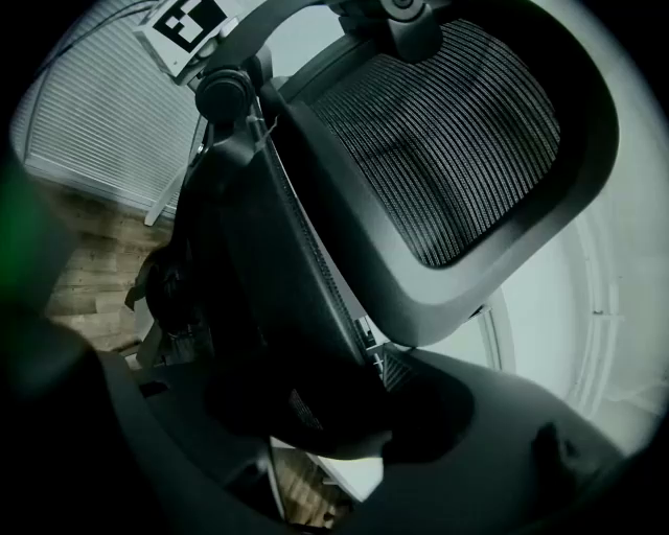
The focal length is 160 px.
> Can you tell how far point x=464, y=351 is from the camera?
It's roughly 98.3 cm from the lens.
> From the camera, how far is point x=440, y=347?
The camera is 103.5 cm from point x=440, y=347.
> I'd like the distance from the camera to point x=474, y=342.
About 97.0 cm.
